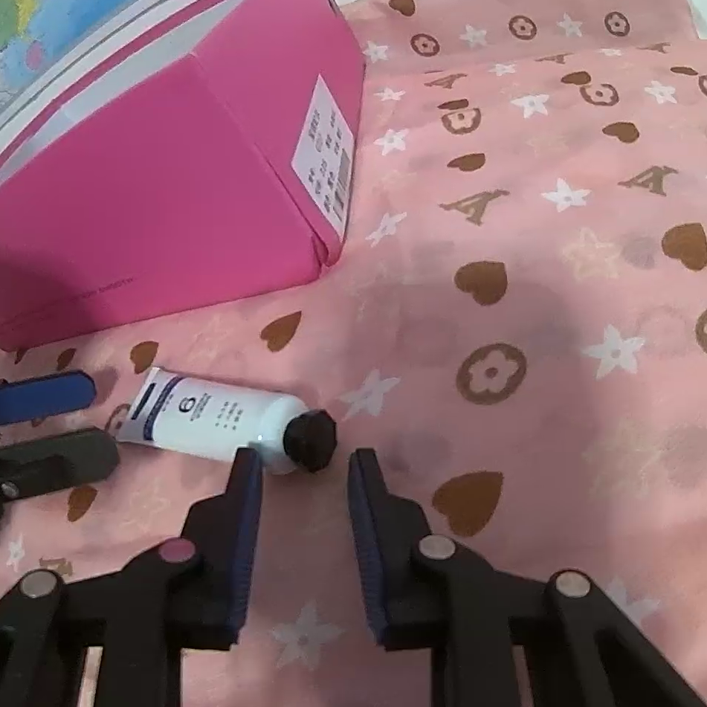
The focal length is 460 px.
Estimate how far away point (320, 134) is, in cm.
18.6
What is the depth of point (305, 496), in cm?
13.3
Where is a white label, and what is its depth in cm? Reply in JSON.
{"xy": [328, 156], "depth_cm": 19.0}
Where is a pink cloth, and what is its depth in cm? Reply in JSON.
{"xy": [654, 267], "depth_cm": 11.7}
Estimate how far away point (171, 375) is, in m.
0.18
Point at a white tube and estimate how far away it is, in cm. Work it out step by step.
Position in the image: (219, 427)
Opposite edges: (219, 460), (234, 384)
Apparent size = sqrt((234 - 219)^2 + (460 - 384)^2) = 77 px
Actual size: about 2.5 cm
Depth = focal length * actual size / apparent size = 460 * 2.5 / 77 = 14.9 cm
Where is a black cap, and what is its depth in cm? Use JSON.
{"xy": [311, 438], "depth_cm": 12.5}
